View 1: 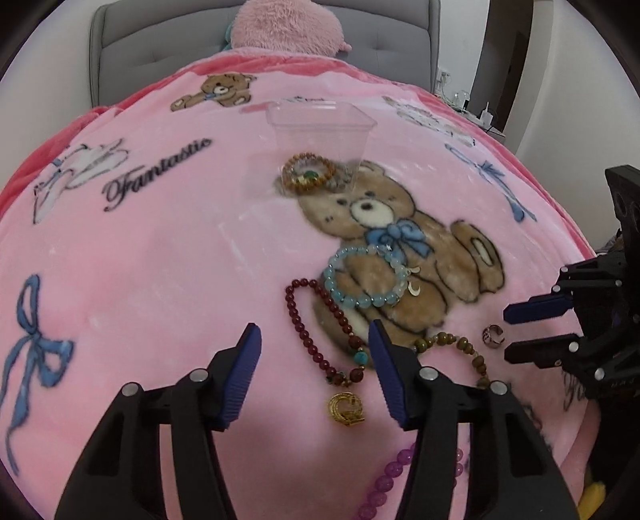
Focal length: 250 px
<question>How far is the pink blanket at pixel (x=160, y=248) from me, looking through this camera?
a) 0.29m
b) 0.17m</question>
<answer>b</answer>
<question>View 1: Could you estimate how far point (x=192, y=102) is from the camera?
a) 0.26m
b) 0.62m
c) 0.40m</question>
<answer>c</answer>
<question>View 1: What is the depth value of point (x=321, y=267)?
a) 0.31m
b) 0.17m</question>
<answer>b</answer>
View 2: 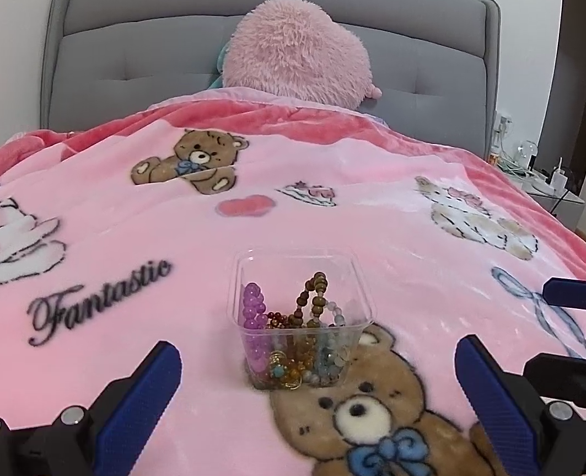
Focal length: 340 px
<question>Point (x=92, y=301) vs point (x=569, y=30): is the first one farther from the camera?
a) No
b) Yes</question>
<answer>a</answer>
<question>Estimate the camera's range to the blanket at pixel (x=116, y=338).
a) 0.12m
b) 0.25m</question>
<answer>b</answer>
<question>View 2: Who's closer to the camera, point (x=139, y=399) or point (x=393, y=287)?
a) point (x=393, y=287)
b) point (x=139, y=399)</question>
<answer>b</answer>
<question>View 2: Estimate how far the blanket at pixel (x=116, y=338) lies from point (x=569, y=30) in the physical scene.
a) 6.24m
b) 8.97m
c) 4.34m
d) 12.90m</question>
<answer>c</answer>
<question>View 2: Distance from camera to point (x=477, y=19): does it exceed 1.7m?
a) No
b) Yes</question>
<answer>a</answer>
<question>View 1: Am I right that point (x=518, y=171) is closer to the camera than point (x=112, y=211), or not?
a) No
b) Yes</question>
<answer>a</answer>
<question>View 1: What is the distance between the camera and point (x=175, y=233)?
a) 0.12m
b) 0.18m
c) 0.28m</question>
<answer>b</answer>
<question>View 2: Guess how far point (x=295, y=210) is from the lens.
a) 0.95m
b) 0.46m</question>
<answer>b</answer>
